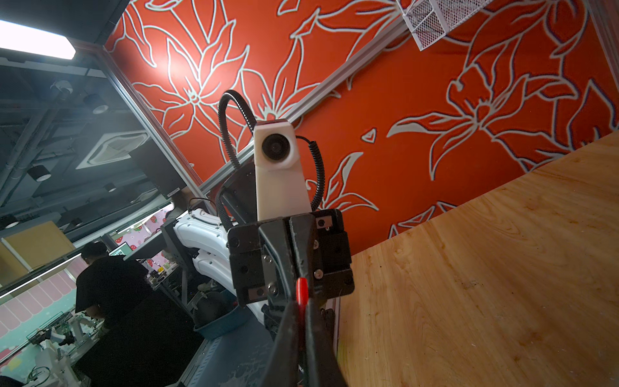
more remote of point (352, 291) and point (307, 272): point (352, 291)
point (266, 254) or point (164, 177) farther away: point (164, 177)
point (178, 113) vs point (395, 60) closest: point (395, 60)
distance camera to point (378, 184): 63.6 centimeters
